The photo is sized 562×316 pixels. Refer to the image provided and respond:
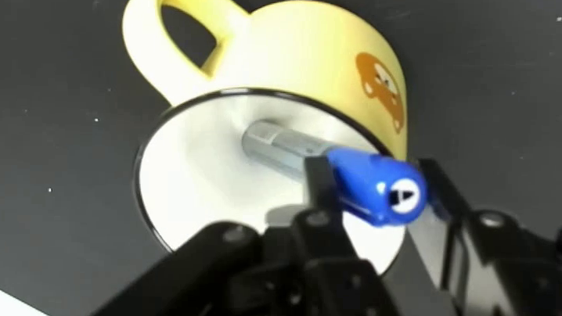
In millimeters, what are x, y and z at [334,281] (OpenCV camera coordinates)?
(9, 21, 99)

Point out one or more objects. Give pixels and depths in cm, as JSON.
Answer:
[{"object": "blue cap", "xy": [373, 184], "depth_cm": 14.8}]

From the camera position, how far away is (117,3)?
256 mm

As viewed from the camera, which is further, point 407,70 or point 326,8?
point 407,70

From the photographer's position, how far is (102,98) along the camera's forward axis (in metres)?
0.293

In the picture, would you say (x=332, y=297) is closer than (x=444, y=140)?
Yes

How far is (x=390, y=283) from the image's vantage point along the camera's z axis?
1.105 ft

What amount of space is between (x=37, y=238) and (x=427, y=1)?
28.9cm

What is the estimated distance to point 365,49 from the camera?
0.705ft

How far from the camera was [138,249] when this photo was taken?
36.5 centimetres

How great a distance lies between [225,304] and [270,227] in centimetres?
2.4

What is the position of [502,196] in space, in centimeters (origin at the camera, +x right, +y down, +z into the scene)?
(10.8, 1.9, 28.2)

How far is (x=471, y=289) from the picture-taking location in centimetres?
12.8

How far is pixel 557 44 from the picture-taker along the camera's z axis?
22.9 centimetres

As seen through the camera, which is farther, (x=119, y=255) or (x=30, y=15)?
(x=119, y=255)

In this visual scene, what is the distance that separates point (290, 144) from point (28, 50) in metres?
0.170

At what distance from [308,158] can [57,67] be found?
0.177 meters

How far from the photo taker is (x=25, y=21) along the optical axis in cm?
27.2
